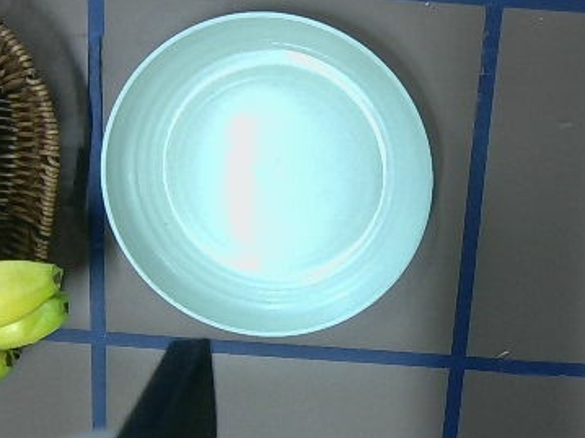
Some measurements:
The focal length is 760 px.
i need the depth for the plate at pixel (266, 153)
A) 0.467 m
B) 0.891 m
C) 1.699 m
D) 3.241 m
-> A
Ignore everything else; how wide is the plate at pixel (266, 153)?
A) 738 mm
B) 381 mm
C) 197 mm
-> C
